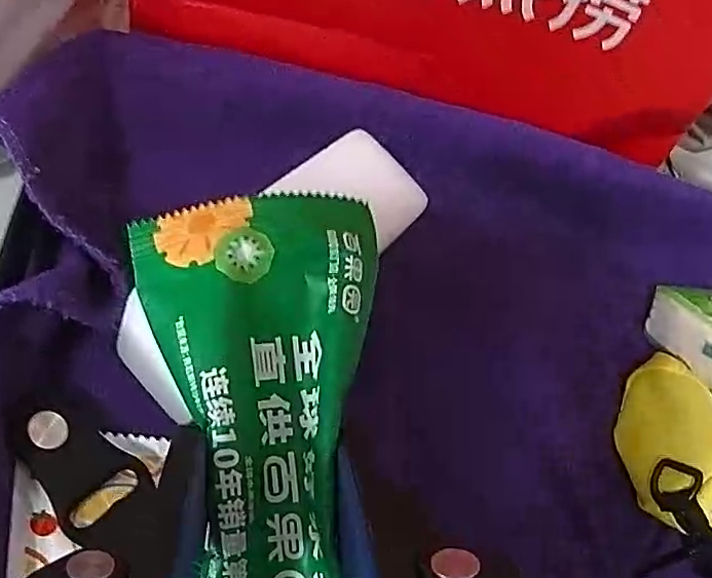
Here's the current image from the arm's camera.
<question>What's the distance from my viewpoint to point (15, 357)? Answer in centimetres.</question>
<answer>13.3 cm</answer>
<question>What's the distance from my viewpoint to the purple towel at pixel (536, 293)? Answer in centimetres.</question>
<answer>22.6 cm</answer>
<question>What's the distance from my viewpoint to the green packet at pixel (279, 457)? Answer in centimetres.</question>
<answer>11.3 cm</answer>
<question>What's the distance from my viewpoint to point (47, 58)? Answer in centimetres.</question>
<answer>16.2 cm</answer>
